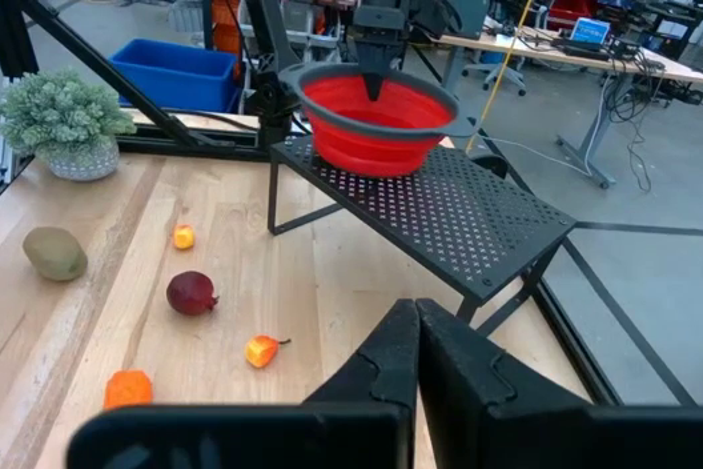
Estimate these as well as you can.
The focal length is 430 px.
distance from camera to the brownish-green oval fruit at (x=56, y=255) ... 0.464 m.
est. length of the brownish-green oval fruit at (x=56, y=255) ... 0.070 m.
